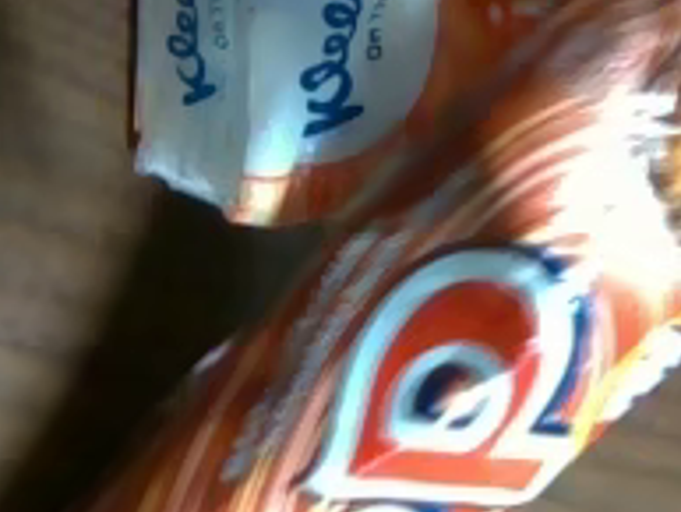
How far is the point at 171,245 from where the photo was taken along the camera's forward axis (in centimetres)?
15.2

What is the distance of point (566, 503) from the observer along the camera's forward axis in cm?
21.9

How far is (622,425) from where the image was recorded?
22.3 centimetres

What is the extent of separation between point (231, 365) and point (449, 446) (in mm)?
28

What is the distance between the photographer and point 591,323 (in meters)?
0.132

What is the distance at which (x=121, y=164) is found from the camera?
0.144 meters

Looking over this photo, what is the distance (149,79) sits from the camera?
0.136 meters

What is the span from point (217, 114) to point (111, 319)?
0.037 m

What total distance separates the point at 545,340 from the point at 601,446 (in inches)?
3.86

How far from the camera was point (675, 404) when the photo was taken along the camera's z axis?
23.1cm

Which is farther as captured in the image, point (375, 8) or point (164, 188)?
point (164, 188)

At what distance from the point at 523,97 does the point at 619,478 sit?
0.404ft

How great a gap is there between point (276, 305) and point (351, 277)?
1.1 cm

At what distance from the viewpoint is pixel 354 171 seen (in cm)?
13.0

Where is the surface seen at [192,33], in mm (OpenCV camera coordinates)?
(-16, -24, 126)

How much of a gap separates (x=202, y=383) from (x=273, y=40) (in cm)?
4.3

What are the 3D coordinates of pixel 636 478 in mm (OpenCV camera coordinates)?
(61, 46, 231)

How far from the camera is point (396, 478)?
0.133 m

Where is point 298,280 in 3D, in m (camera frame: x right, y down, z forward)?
(-0.005, 0.003, 0.136)
